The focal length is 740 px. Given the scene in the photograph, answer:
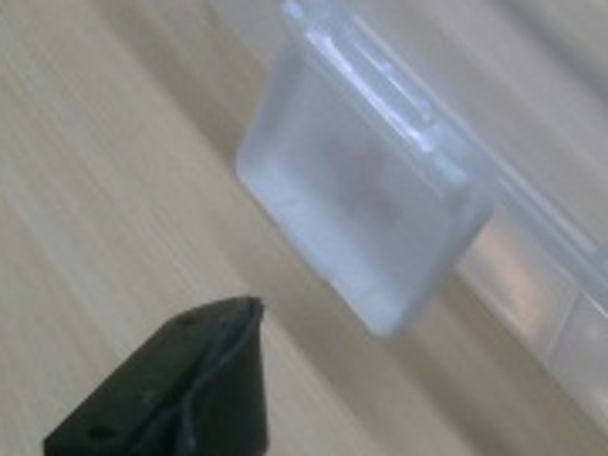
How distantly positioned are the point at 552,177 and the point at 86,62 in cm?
17.9

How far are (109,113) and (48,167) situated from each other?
0.095 feet

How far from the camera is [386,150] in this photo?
0.174 meters

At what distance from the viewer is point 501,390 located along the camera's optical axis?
0.226 meters

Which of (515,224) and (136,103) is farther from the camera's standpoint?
(136,103)

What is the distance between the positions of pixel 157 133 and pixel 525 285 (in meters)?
0.143

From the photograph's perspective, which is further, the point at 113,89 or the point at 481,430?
the point at 113,89

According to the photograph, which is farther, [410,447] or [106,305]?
[106,305]

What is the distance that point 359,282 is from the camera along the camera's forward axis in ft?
0.630

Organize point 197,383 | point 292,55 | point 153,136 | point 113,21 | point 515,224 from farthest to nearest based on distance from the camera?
point 113,21, point 153,136, point 292,55, point 515,224, point 197,383

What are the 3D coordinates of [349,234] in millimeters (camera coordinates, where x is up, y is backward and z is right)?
(-2, -193, 12)

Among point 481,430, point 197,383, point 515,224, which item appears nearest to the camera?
point 197,383

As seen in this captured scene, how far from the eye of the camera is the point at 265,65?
0.943 feet

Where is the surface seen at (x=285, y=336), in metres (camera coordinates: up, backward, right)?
(-0.036, -0.246, -0.005)

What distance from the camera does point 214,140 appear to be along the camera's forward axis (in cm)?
27.9

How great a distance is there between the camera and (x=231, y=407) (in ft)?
0.286

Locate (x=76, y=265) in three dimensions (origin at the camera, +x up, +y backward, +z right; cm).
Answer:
(-1.4, -26.9, -7.6)

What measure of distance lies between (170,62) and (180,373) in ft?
0.757

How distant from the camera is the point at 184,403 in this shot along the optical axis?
2.99 inches

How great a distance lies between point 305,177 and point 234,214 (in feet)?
0.235

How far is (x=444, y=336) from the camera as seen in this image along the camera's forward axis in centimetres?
23.6

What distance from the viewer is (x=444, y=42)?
280mm

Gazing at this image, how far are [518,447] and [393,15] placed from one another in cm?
16.9
